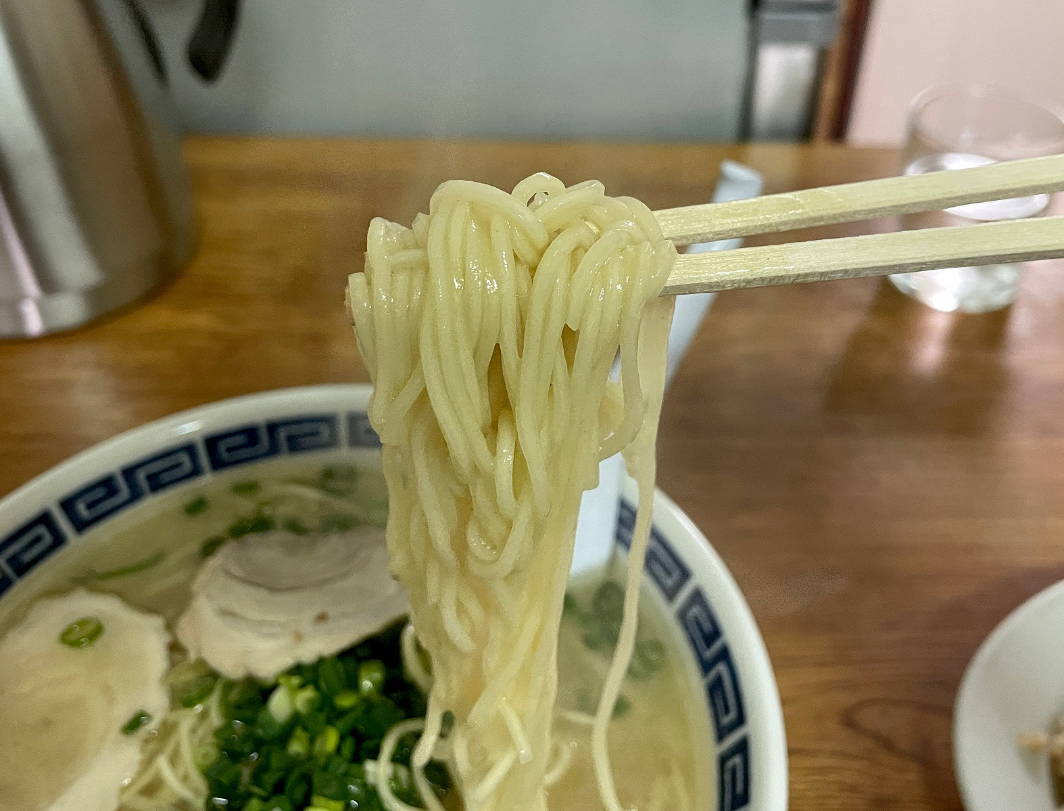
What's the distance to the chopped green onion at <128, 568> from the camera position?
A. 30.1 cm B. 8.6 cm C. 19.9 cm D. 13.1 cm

A. 30.1 cm

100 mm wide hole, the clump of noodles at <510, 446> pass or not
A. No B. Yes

B. Yes

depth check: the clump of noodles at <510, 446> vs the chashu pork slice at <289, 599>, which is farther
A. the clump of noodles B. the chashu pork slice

B. the chashu pork slice

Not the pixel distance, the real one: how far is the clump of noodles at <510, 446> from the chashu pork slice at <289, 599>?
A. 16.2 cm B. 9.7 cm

B. 9.7 cm

